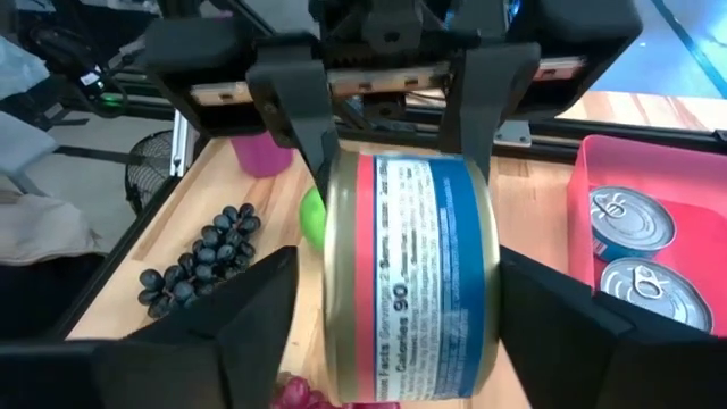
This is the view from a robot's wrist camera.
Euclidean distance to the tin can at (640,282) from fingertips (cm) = 33.4
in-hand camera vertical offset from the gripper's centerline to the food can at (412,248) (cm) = 1.3 up
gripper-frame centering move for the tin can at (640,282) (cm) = 24.2 right; 13.0 down
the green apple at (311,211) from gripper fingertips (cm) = 25.9
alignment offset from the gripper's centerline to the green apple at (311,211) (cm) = 5.9 left; 8.1 down
